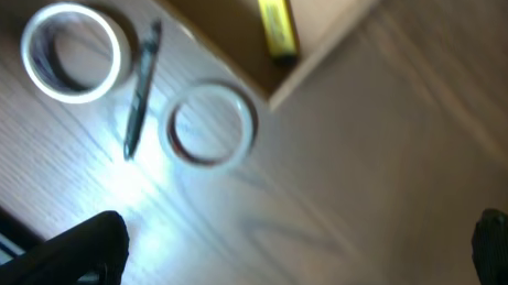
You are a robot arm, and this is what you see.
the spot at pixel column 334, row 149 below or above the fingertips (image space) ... above
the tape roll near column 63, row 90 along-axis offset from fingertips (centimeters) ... 25.0
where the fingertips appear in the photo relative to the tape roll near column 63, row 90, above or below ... below
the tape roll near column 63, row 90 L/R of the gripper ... left
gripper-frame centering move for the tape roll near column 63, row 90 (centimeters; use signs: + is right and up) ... (-23.1, -5.8)
